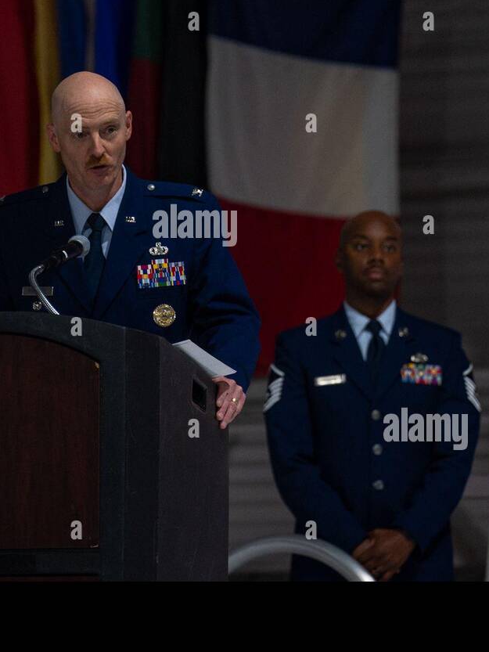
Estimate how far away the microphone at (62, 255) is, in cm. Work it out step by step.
Edge pixels: (45, 270), (85, 236)
Physical span across the view: about 8.2 cm
Span in the image = sqrt((85 - 45)^2 + (270 - 236)^2) = 52 px
Focal length: about 2920 px
Depth = focal length * physical span / span in the image = 2920 * 8.2 / 52 = 460.5 cm
